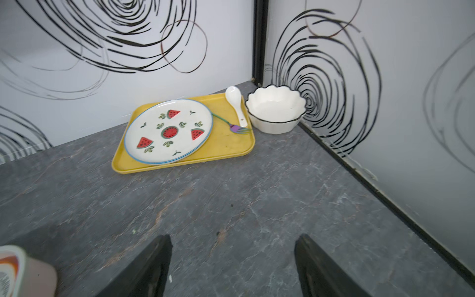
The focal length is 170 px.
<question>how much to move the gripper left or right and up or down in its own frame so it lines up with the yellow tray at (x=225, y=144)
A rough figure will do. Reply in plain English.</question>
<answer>It's 2 cm left and 7 cm down.</answer>
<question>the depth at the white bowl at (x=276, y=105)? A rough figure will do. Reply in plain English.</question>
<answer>Estimated at 43 cm.</answer>
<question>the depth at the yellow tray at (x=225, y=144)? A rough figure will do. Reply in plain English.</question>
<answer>Estimated at 37 cm.</answer>
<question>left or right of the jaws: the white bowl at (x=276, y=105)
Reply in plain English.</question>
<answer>Pretty sure it's right.</answer>
